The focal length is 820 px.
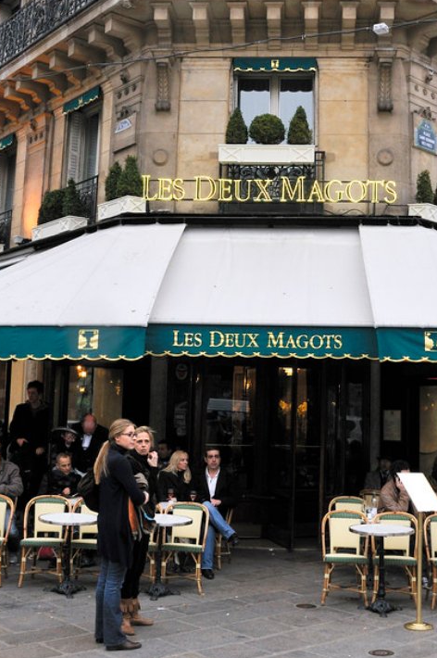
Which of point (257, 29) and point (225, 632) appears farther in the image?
point (257, 29)

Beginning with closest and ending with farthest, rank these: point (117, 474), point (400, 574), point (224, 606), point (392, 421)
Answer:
point (117, 474) → point (224, 606) → point (400, 574) → point (392, 421)

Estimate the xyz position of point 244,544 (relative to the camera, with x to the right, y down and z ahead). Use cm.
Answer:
(37, 290, 1149)

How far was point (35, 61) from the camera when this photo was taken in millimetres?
13283

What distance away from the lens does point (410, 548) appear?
8980mm

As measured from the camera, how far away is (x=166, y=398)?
1175 centimetres

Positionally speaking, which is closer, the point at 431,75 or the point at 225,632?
the point at 225,632

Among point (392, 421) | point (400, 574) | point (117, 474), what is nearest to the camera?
point (117, 474)

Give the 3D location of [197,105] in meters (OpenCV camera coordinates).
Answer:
(-0.30, -3.21, 11.64)

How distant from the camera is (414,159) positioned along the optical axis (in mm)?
11349

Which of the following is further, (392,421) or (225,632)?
(392,421)

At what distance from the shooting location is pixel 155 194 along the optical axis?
37.7ft

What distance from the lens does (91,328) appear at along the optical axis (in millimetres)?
8917

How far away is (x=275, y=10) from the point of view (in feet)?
36.4

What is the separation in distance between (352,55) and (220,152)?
7.81 ft

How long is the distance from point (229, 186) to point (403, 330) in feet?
12.3

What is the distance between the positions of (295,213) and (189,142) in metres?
1.89

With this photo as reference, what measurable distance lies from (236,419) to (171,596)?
11.8ft

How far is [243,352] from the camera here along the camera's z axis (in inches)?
354

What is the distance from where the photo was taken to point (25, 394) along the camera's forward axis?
1426cm

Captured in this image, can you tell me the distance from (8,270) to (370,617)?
22.1 ft

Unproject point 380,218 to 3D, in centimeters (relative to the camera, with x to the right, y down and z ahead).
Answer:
(219, -149, 1093)

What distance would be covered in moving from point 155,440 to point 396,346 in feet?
13.6
